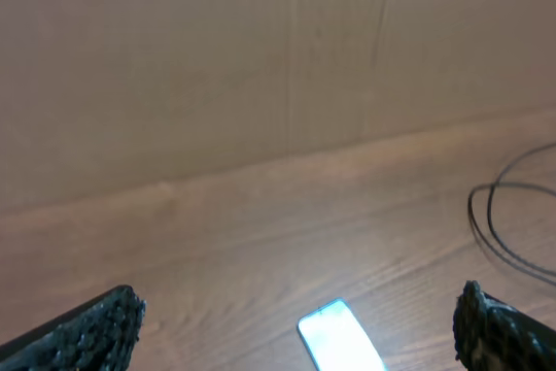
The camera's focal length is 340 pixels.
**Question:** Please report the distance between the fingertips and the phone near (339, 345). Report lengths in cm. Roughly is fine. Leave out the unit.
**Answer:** 39

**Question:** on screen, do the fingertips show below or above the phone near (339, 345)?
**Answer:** above

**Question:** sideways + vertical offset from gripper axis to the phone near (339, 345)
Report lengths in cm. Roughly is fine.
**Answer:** right 5 / down 31

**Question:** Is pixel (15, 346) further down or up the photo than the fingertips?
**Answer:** down

